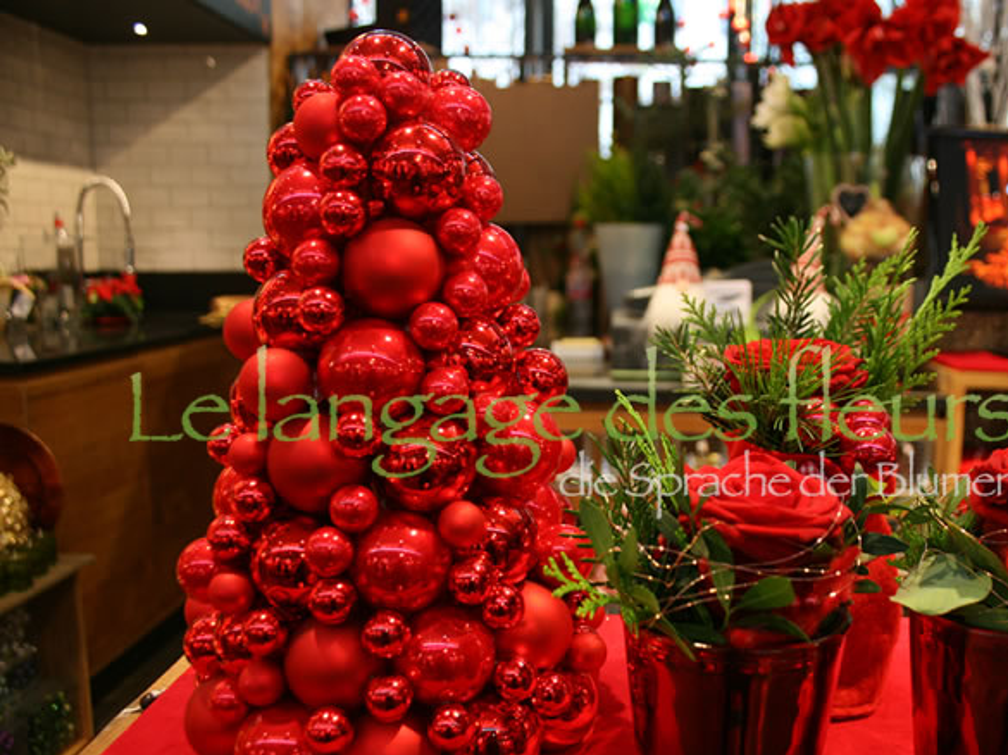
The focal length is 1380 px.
**Question:** What distance is there between the red christmas ball pyramid located at (x=383, y=466) and the small red ornament ball located at (x=309, y=466)?
(A) 0.128 meters
(B) 0.076 meters
(C) 0.216 meters
(D) 0.045 meters
**Answer:** D

**Question:** Depth to the red mercury glass vase located at (x=984, y=728), please.
(A) 0.799 meters
(B) 1.158 meters
(C) 0.551 meters
(D) 0.380 meters
**Answer:** A

**Question:** For the log: distance between the matte red bauble located at (x=369, y=362) and the red mercury glass vase located at (x=984, y=728)?
(A) 0.424 meters
(B) 0.301 meters
(C) 0.844 meters
(D) 0.598 meters
**Answer:** A

**Question:** From the viewpoint of this shot, is the red christmas ball pyramid located at (x=383, y=466) under 1 meter away?
(A) No
(B) Yes
**Answer:** B

**Question:** camera to the spot at pixel (x=741, y=716) distance pls
(A) 0.242 meters
(B) 0.431 meters
(C) 0.770 meters
**Answer:** C

**Question:** Quick one: the small red ornament ball located at (x=309, y=466) nearer the lens than the spot at pixel (x=821, y=164)?
(A) Yes
(B) No
**Answer:** A

**Question:** How far into the scene is the matte red bauble located at (x=369, y=362), counting from the camera?
(A) 0.844 meters
(B) 0.453 meters
**Answer:** A

**Question:** How far off is the spot at pixel (x=264, y=593) from whoever took this picture?
(A) 0.868 meters
(B) 1.218 meters
(C) 1.709 meters
**Answer:** A

